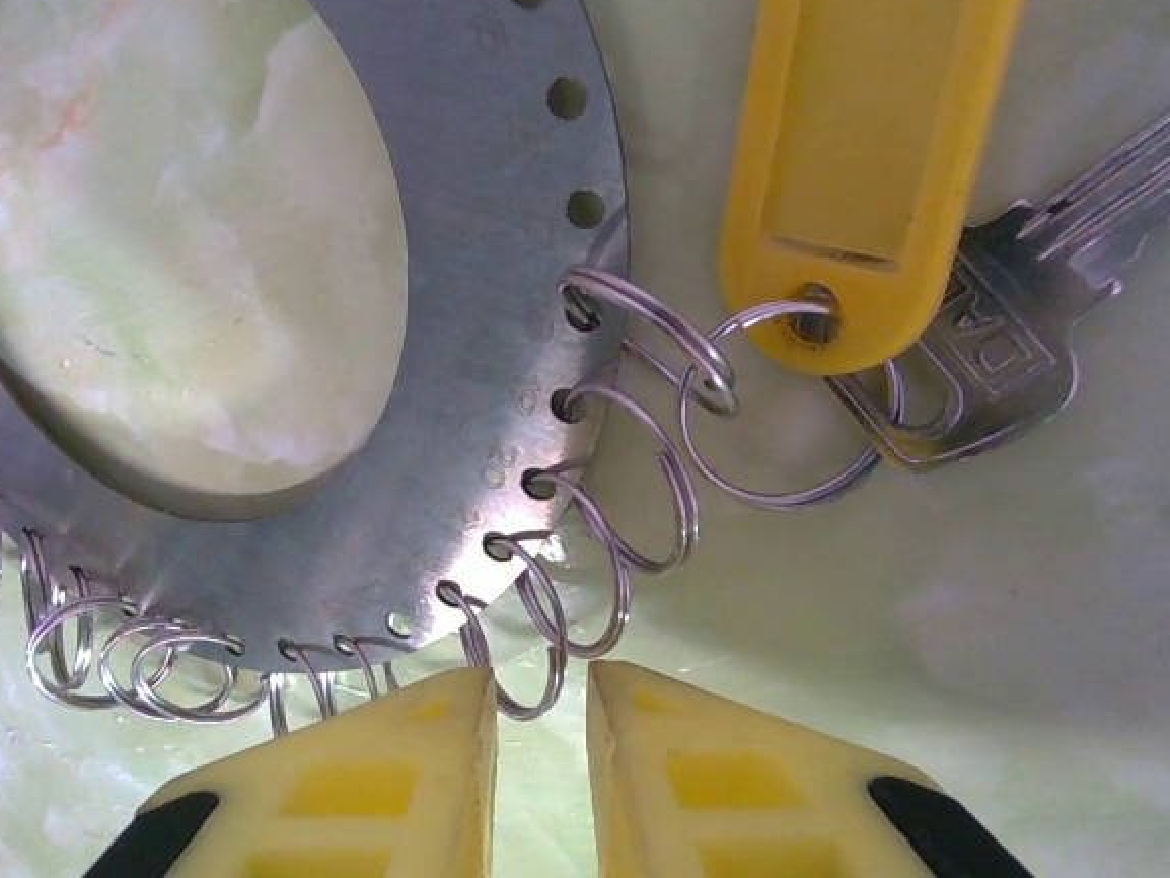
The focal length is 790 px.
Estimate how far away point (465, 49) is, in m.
0.088
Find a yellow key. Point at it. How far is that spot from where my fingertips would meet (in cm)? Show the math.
Where the fingertips would meet: at (541, 701), depth ≈ 9.3 cm
Yellow key: at (893, 1), depth ≈ 6.8 cm
Forward = object depth - fingertip depth = 6.8 - 9.3 = -2.5 cm
Right of the fingertips ≈ 3.0 cm
Down from the fingertips ≈ -7.0 cm
Straight-line distance = √(forward² + right² + down²) = √((-2.5)² + 3.0² + (-7.0)²) = 8.0 cm
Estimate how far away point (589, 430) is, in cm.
9.7
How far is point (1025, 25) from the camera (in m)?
0.069
